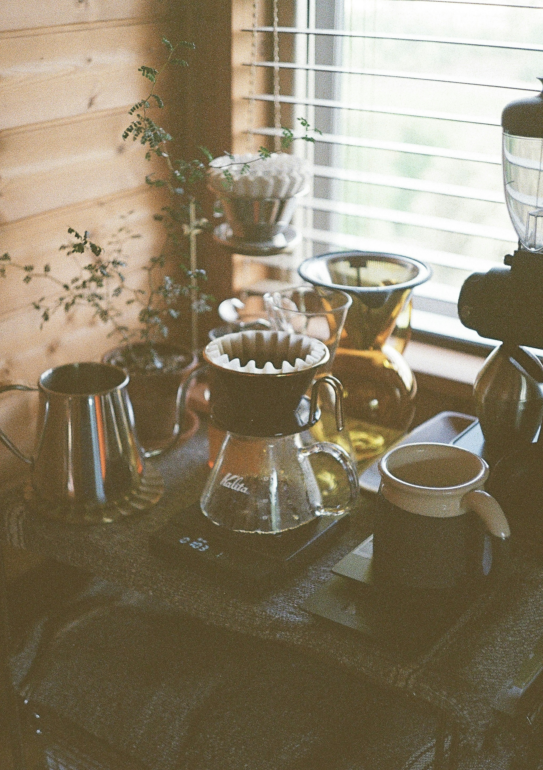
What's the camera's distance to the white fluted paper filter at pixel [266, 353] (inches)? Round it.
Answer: 47 in
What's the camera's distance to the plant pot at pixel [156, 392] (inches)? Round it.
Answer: 52 in
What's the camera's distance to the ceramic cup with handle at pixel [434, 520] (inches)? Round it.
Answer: 42 in
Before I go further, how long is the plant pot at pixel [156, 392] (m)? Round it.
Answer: 0.11 m
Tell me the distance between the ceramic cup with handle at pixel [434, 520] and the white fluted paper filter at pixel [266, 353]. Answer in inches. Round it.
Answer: 9 in
